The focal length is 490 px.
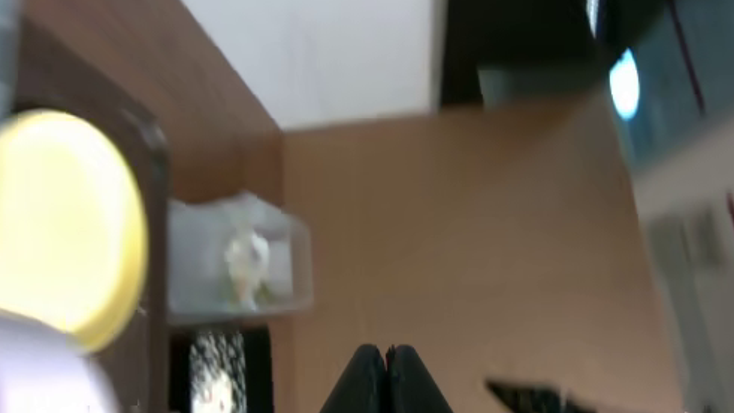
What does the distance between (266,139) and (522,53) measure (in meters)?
0.569

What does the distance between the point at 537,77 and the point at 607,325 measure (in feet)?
1.946

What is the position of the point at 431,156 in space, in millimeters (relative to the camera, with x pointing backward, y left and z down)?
(-1138, -152, -118)

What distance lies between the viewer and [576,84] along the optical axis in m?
1.147

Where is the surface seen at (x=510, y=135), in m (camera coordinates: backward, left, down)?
(-1.133, -0.339, -0.168)

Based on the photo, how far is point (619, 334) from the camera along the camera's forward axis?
1.028m

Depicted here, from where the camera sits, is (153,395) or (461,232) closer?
(153,395)

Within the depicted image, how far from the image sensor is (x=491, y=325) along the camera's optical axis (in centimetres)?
105.2

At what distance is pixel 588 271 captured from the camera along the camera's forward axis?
1057 mm

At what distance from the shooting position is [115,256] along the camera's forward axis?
454 mm

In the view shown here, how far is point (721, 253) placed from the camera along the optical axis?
10.472 ft

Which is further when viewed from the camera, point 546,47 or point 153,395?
point 546,47

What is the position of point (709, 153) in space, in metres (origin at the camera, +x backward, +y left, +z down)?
(-2.774, -2.017, -0.313)

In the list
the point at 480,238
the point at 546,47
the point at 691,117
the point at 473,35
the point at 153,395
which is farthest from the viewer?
the point at 691,117

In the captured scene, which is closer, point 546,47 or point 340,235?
point 546,47

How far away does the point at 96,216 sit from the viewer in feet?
1.438

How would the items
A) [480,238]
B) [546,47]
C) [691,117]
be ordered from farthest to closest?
1. [691,117]
2. [480,238]
3. [546,47]

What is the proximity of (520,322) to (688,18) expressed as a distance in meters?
2.754

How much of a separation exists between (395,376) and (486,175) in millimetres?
1079

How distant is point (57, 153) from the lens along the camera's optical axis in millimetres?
397

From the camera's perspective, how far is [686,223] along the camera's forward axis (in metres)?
3.437

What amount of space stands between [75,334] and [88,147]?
0.515 ft

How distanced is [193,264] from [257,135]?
16.89 inches
